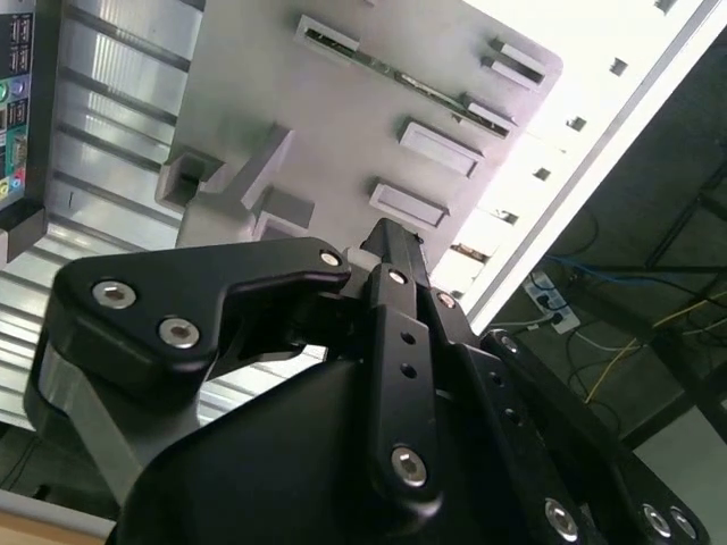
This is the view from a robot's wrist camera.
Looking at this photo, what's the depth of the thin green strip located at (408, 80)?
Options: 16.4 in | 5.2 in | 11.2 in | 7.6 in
11.2 in

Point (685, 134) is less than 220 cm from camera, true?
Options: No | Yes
Yes

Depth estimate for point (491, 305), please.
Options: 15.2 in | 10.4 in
15.2 in

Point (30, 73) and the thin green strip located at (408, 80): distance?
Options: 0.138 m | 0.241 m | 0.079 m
0.241 m

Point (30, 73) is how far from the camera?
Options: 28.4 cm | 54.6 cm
28.4 cm

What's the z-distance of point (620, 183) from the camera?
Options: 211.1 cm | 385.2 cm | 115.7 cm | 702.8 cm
115.7 cm

